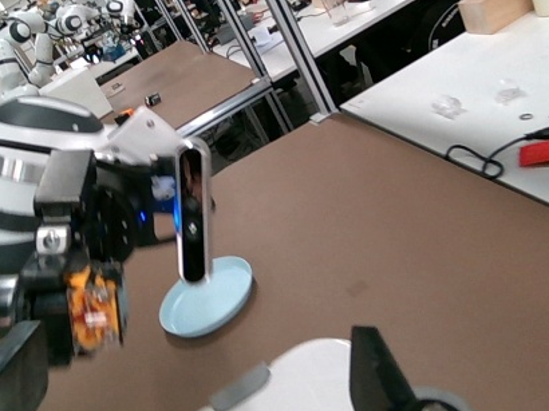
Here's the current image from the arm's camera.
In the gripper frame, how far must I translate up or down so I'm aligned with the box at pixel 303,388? It's 19.7 centimetres down in the gripper's frame.
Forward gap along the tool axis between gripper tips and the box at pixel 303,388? The box at pixel 303,388: 28.9 centimetres.
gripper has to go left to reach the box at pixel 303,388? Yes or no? no
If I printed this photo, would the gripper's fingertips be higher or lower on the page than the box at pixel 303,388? The gripper's fingertips are higher in the photo.
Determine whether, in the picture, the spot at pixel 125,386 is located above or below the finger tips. The spot at pixel 125,386 appears below the finger tips in the picture.
